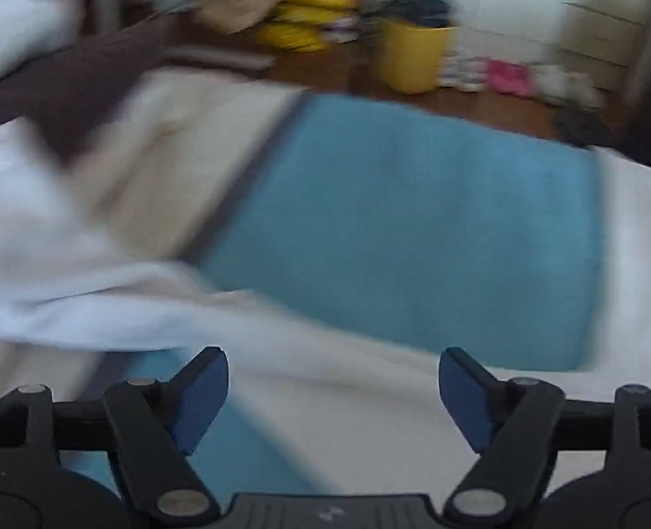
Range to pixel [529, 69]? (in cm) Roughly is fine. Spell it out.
one hundred sixty-four centimetres

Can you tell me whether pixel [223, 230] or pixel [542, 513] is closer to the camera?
pixel [542, 513]

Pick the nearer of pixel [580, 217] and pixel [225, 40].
pixel [580, 217]

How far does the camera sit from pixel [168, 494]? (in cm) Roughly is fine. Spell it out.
six centimetres

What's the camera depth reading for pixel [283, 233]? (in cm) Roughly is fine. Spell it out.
forty-one centimetres

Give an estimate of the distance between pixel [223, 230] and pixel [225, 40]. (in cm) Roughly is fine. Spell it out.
one hundred thirty-one centimetres

